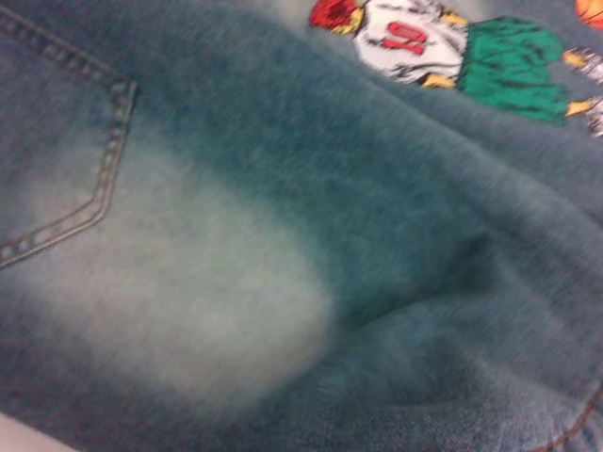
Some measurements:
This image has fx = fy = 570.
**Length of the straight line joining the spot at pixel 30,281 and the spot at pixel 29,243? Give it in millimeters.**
They're about 16 mm apart.

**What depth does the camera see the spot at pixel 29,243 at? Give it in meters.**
Depth: 0.243 m.

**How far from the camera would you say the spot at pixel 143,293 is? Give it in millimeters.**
The spot at pixel 143,293 sits about 243 mm away.

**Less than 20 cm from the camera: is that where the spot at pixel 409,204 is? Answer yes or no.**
No.

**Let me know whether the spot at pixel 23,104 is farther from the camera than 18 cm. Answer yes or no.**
Yes.

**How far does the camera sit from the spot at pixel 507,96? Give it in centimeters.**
I'd estimate 27.7 cm.

